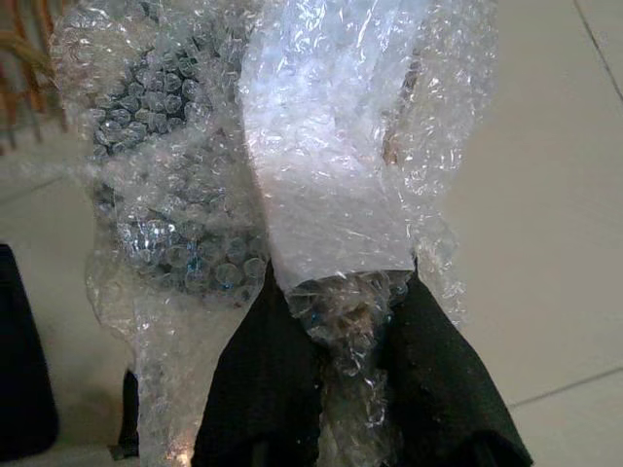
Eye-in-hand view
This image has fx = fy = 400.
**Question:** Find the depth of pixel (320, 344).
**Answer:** Approx. 65mm.

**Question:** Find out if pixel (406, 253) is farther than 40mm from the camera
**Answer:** Yep.

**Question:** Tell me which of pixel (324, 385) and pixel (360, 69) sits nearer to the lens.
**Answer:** Pixel (324, 385).

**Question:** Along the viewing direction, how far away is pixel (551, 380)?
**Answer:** Approx. 473mm.

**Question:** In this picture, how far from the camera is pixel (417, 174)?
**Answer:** Approx. 98mm.

